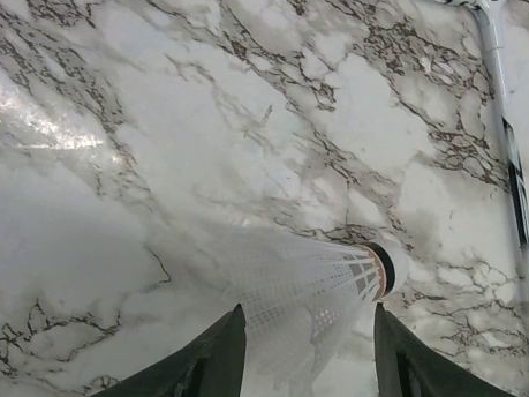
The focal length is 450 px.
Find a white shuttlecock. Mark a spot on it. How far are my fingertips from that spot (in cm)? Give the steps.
Where the fingertips would meet: at (308, 323), depth ~ 14.9 cm
White shuttlecock: at (302, 290), depth ~ 19.5 cm
Ahead = object depth - fingertip depth = 19.5 - 14.9 = 4.6 cm
Right of the fingertips ~ -0.4 cm
Down from the fingertips ~ -0.8 cm
Total distance = sqrt(ahead**2 + right**2 + down**2) = sqrt(4.6**2 + (-0.4)**2 + (-0.8)**2) = 4.7 cm
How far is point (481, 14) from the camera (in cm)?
22.6
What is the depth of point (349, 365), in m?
0.225
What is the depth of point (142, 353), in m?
0.184
